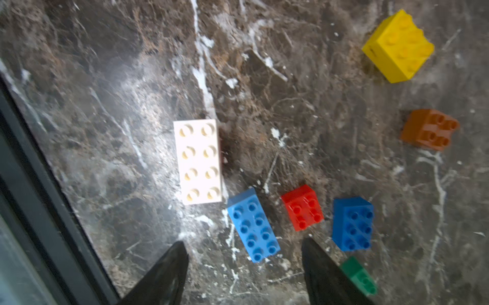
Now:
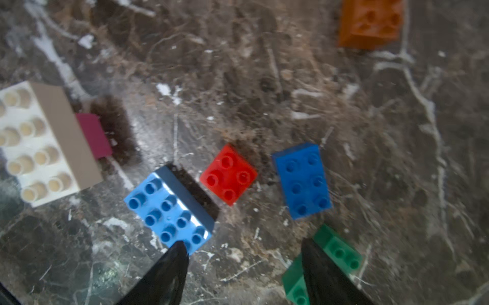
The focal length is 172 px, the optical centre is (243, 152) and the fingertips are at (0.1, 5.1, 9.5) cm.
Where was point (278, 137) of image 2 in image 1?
[342, 188]
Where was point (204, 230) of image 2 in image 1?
[276, 244]
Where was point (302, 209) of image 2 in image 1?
[352, 246]
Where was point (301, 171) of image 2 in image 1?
[359, 220]
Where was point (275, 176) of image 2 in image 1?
[331, 214]
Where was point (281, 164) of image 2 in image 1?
[346, 211]
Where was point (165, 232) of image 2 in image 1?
[252, 240]
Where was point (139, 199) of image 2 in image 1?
[240, 212]
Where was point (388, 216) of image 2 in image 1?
[395, 261]
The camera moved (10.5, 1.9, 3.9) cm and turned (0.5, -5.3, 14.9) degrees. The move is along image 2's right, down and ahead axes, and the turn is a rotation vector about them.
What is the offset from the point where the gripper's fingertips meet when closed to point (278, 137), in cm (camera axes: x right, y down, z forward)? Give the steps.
Match in image 1: (342, 188)
Lens distortion: small
Without the rotation = (342, 188) rotated by (-0.5, 5.3, -14.9) degrees = (371, 161)
Shift in x = 371 - 278 = 93 px
Pixels from centre = 371 - 243 = 128 px
Depth = (focal length * move right - pixels from centre * move ahead) / shift = (172 * 10.5 - 128 * 3.9) / 93 = (1806 - 499.2) / 93 = 1306.8 / 93 = 14.1 cm
Right of the camera = (x - centre x) * depth / focal length = (278 - 243) * 14.1 / 172 = 2.9 cm
Down from the camera = (y - centre y) * depth / focal length = (137 - 152) * 14.1 / 172 = -1.2 cm
Offset = (right, down, depth) - fingertips = (2.9, -1.2, 14.1) - (0.1, 5.1, 9.5) = (2.8, -6.3, 4.6) cm
Between the fingers? no
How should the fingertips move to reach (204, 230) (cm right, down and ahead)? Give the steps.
Match in image 1: (276, 244)
Lens distortion: small
Without the rotation = (276, 244) rotated by (-0.5, 5.3, -14.9) degrees = (317, 235)
Shift in x = 317 - 204 = 113 px
Pixels from centre = 317 - 243 = 74 px
Depth = (focal length * move right - pixels from centre * move ahead) / shift = (172 * 10.5 - 74 * 3.9) / 113 = (1806 - 288.6) / 113 = 1517.4 / 113 = 13.4 cm
Right of the camera ~ -3.1 cm
Down from the camera ~ 5.7 cm
Offset = (right, down, depth) - fingertips = (-3.1, 5.7, 13.4) - (0.1, 5.1, 9.5) = (-3.2, 0.6, 3.9) cm
Between the fingers? no
